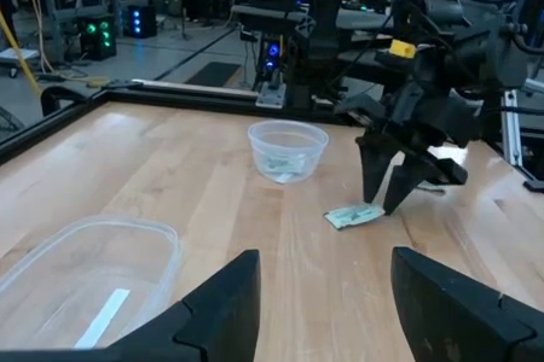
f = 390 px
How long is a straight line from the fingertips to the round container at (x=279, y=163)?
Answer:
about 0.399 m
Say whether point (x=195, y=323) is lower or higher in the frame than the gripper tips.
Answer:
lower
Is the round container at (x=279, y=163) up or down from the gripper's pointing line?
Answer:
down
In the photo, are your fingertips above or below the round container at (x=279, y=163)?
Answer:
below
